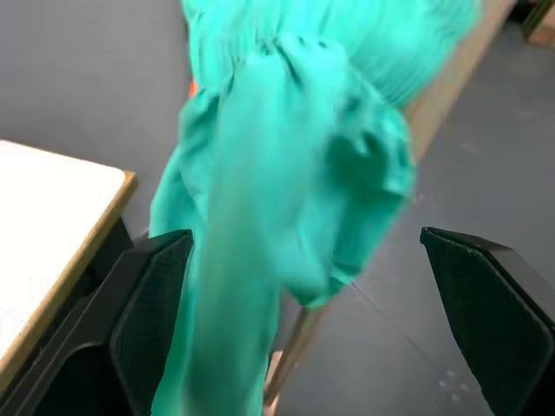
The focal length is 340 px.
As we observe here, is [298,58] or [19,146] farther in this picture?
[19,146]

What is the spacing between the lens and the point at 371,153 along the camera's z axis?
105mm

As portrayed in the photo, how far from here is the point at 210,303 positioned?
3.69 inches

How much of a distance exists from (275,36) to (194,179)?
2.08 inches

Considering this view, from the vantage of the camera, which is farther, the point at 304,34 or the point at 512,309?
the point at 304,34

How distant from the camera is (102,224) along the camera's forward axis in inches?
11.96

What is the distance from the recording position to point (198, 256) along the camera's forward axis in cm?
10.2

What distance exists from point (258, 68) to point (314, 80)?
1.5cm

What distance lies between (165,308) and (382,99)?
0.085 m

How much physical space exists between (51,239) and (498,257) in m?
0.309

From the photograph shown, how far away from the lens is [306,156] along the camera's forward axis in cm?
8.9

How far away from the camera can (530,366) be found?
63mm

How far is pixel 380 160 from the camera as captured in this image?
10.6cm

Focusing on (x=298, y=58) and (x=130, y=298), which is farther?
(x=298, y=58)

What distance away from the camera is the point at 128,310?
0.064 metres

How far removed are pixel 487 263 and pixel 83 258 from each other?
295 millimetres

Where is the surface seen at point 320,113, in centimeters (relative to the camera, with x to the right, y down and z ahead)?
(1.2, -2.4, 8.9)

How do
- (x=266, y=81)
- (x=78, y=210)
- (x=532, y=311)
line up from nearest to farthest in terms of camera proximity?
(x=532, y=311), (x=266, y=81), (x=78, y=210)

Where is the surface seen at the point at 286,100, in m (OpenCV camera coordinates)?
(0.003, -0.028, 0.088)

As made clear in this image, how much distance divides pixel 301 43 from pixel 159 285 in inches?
3.00

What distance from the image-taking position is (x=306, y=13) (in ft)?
0.348

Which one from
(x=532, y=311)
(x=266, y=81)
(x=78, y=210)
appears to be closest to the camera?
(x=532, y=311)

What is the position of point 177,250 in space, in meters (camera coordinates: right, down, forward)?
(-0.025, 0.011, 0.089)
